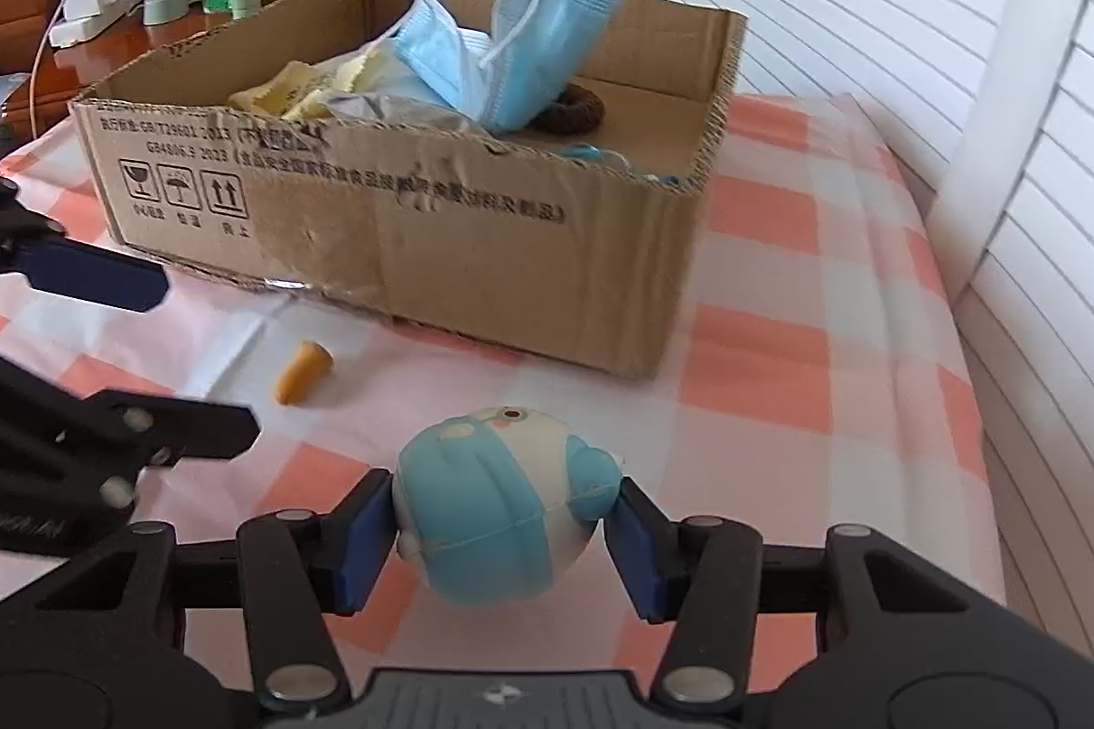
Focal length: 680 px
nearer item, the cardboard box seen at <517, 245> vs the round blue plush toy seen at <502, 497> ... round blue plush toy
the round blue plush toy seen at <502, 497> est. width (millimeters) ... 43
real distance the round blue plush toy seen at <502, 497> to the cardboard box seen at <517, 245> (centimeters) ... 9.2
